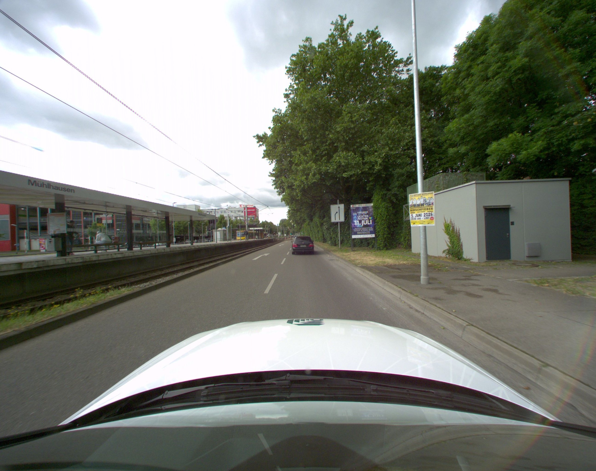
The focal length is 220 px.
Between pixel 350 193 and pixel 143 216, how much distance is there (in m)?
17.3

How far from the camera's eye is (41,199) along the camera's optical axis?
888cm

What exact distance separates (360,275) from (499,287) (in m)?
3.85

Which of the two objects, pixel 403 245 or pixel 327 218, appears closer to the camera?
pixel 403 245

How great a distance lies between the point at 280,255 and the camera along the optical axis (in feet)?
55.1

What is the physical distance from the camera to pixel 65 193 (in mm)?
8341

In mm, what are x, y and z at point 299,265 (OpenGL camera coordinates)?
(-155, -1557, -11173)

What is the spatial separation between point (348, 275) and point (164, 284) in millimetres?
6144

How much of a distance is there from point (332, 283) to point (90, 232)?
1254 centimetres

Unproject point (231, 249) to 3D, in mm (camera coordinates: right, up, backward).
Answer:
(-8737, -1880, -27442)

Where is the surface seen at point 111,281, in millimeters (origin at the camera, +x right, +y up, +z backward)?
(-7580, -1842, -8874)

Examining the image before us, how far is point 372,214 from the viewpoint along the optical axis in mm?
17591

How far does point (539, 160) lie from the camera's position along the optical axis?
39.0 feet

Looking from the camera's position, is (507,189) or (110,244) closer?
(507,189)

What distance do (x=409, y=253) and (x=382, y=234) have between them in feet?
11.8

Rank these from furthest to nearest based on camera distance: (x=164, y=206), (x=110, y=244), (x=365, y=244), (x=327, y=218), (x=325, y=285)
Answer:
(x=327, y=218) → (x=365, y=244) → (x=164, y=206) → (x=110, y=244) → (x=325, y=285)

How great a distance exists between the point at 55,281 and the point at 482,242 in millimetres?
16774

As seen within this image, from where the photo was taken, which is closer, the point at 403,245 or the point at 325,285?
the point at 325,285

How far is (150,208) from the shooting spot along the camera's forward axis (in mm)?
12900

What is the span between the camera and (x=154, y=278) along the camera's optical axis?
9249 millimetres

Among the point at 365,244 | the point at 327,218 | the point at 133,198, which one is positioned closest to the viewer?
the point at 133,198

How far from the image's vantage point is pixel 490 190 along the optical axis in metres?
9.47

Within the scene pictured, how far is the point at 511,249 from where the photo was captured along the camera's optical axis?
374 inches
